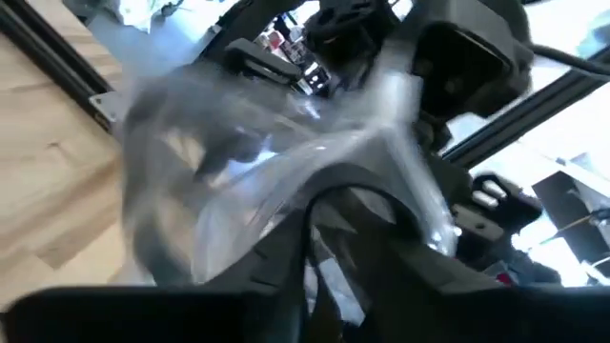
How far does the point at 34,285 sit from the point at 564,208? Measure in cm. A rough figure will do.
Roughly 413 cm.

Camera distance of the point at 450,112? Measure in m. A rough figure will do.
Close to 0.15 m.

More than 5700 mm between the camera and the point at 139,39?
Nope

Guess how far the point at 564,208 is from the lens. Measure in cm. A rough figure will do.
Estimated at 318 cm.

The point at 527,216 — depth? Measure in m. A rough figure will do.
Around 0.17 m.

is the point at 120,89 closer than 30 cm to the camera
Nope

